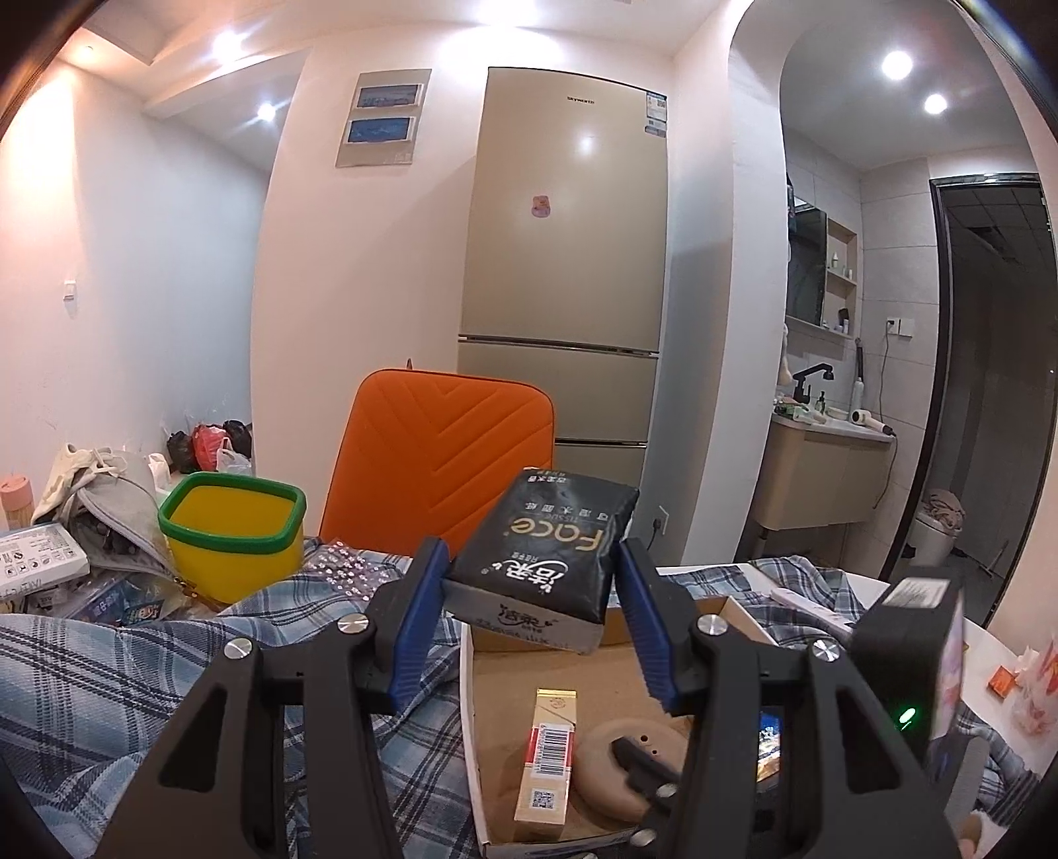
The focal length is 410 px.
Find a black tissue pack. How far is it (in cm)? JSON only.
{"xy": [534, 571], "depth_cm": 10.3}
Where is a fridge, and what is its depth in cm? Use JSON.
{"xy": [563, 287], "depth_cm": 93.7}
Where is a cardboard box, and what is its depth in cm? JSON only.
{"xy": [501, 672], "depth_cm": 27.0}
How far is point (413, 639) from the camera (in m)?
0.077
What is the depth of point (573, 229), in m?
0.900
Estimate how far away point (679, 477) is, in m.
1.347
